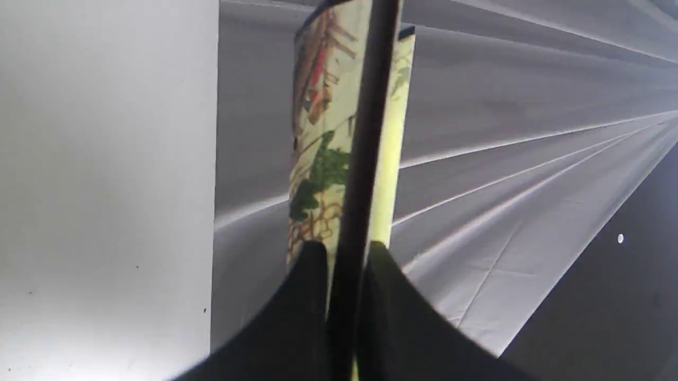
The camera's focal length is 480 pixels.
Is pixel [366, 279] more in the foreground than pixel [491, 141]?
yes
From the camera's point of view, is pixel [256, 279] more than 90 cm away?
yes
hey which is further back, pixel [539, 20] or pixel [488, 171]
pixel [488, 171]
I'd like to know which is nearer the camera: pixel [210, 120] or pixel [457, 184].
pixel [210, 120]
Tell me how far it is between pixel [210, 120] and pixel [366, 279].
41 cm
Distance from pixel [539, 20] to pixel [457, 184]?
52 cm
